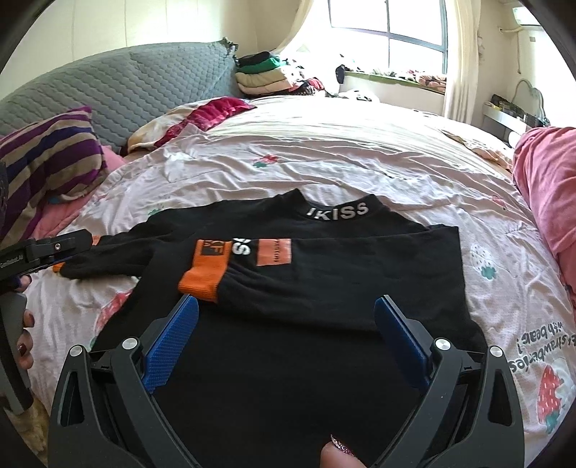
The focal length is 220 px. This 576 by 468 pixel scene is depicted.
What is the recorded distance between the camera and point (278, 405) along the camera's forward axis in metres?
0.14

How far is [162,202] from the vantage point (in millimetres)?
408

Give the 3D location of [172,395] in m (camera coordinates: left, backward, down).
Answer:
(0.102, -0.139, 0.142)

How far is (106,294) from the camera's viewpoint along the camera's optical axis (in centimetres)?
22.7

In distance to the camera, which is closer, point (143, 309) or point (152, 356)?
point (152, 356)

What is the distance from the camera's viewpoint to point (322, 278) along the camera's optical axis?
24.4 centimetres

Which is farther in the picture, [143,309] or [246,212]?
[246,212]

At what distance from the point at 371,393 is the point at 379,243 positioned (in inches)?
7.39

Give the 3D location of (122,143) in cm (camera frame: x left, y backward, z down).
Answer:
(76.7, -75.7, -43.4)

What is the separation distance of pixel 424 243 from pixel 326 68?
2501mm

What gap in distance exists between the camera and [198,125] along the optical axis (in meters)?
0.78

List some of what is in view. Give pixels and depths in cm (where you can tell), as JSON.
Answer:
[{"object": "striped pillow", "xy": [43, 154]}, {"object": "pink-white strawberry sheet", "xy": [342, 144], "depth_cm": 54.4}, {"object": "pink quilt", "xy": [547, 172]}]

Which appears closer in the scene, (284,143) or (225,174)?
(225,174)

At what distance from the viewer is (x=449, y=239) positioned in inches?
9.73

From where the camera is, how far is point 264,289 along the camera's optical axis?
0.23 metres

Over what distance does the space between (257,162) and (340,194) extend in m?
0.23

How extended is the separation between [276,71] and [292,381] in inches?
77.38

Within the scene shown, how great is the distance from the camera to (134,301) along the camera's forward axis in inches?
7.95
